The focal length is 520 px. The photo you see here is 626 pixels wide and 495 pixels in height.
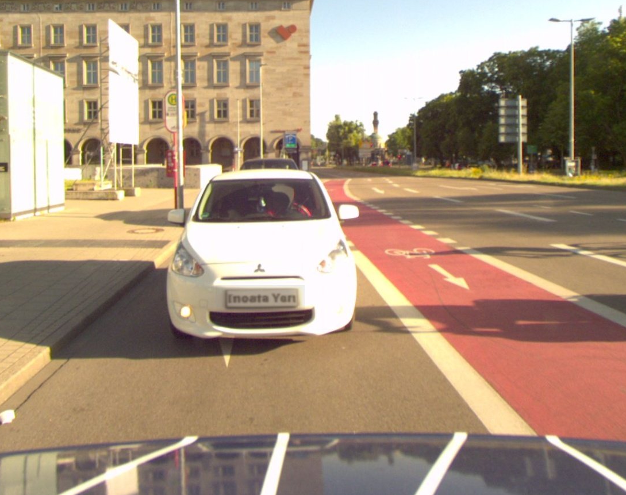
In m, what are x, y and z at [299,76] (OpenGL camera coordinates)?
(-1.66, 18.82, -55.36)

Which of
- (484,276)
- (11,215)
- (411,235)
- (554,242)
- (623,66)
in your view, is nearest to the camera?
(484,276)

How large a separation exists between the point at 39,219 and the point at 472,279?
38.4ft

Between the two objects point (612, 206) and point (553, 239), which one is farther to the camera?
point (612, 206)

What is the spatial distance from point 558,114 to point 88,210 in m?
53.9

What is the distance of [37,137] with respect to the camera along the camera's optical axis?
45.5 ft

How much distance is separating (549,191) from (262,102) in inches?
1532

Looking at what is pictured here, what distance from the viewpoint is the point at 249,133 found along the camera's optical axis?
184ft

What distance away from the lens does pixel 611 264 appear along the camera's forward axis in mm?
8066

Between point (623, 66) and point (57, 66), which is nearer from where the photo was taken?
point (623, 66)

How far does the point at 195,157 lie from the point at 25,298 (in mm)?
55436

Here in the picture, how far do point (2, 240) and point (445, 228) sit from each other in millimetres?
9530

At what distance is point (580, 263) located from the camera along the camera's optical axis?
320 inches

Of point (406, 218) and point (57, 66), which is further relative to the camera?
point (57, 66)

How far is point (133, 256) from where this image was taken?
357 inches

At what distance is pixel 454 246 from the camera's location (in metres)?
10.00

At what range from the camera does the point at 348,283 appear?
4.49 meters

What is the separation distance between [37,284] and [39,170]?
8.52 metres

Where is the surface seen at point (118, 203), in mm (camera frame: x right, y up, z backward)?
(-7356, 1679, -19233)

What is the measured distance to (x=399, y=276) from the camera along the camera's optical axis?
24.8ft

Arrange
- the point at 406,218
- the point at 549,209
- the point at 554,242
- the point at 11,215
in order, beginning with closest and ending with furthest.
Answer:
1. the point at 554,242
2. the point at 11,215
3. the point at 406,218
4. the point at 549,209

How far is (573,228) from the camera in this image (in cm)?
1180

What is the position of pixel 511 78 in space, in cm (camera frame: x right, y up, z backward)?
(2895, 2494, -7562)
